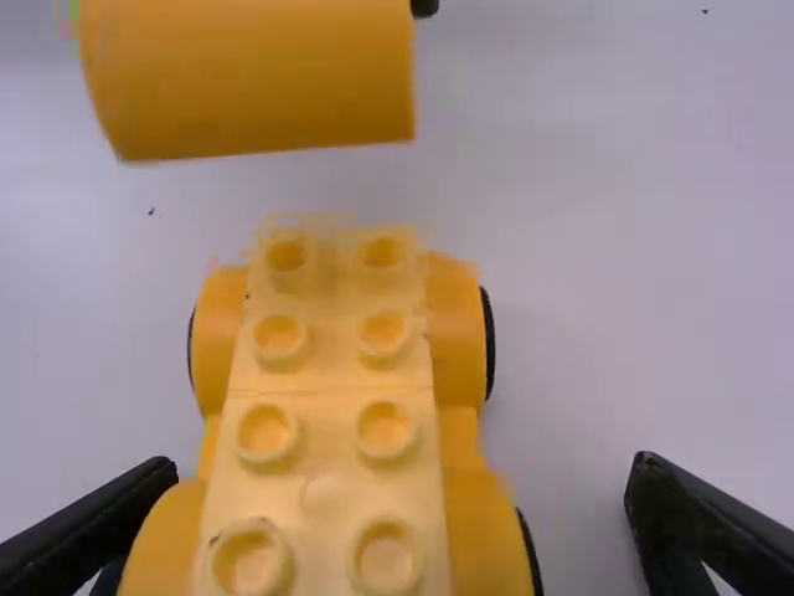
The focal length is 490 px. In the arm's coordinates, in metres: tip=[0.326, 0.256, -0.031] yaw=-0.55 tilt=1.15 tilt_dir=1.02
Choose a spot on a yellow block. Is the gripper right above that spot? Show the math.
Yellow block: pixel (191, 77)
Where the gripper would land: (402, 482)
Error right in the picture ≈ -0.021 m
Error up in the picture ≈ 0.014 m
Picture right, in the arm's axes = (cos(yaw), sin(yaw)) = (cos(-0.55), sin(-0.55)) = (0.853, -0.523)
Picture up, in the arm's axes = (-sin(yaw), cos(yaw)) = (0.523, 0.853)
Move = error right × picture right + error up × picture up = -0.021 × (0.853, -0.523) + 0.014 × (0.523, 0.853) = (-0.011, 0.023) m
New position = tip + move = (0.326, 0.256) + (-0.011, 0.023) = (0.315, 0.279) m
Length of the move = √((-0.011)² + 0.023²) = 0.025 m
Lined up (within 0.02 m)? 0.025 ≥ 0.02, so no
